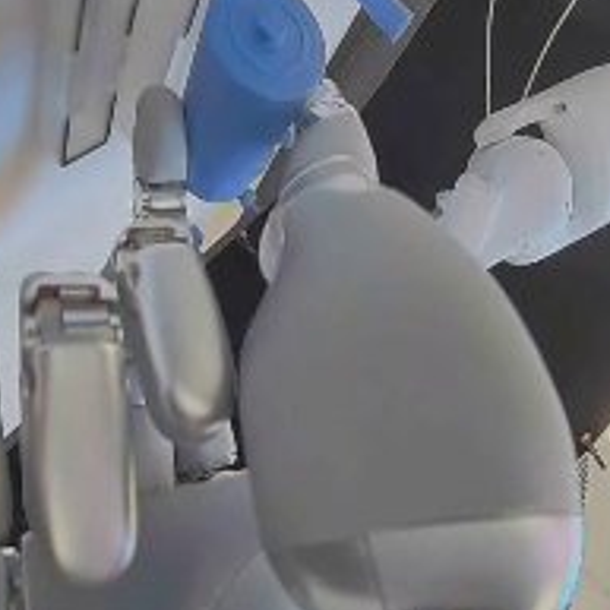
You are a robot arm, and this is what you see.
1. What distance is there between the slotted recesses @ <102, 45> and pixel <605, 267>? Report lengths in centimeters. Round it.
124 centimeters
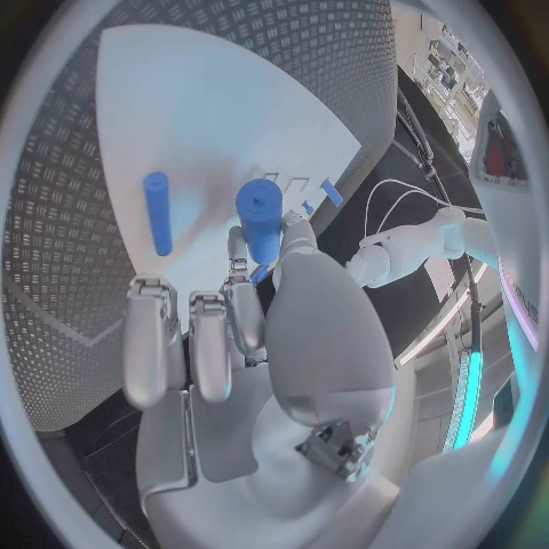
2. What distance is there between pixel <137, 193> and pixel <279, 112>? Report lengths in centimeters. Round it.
11 centimeters
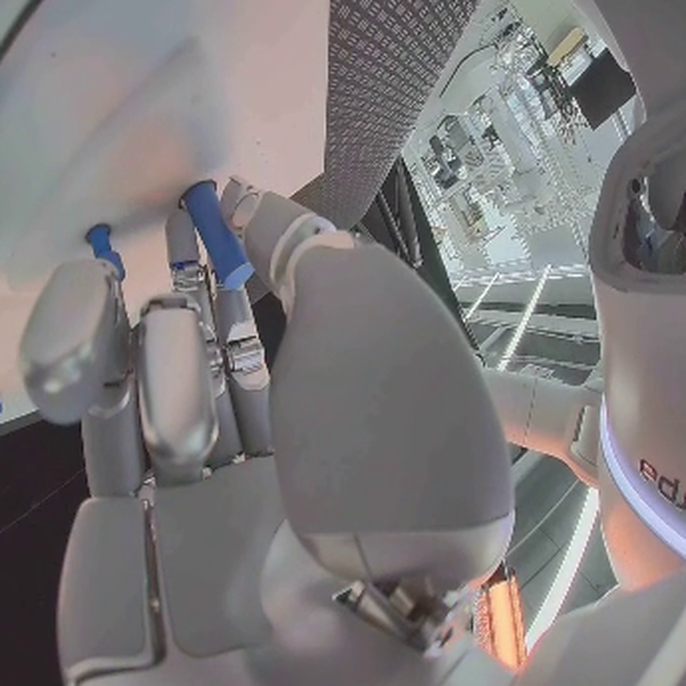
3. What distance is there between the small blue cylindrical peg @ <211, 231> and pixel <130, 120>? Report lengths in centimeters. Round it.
6 centimeters
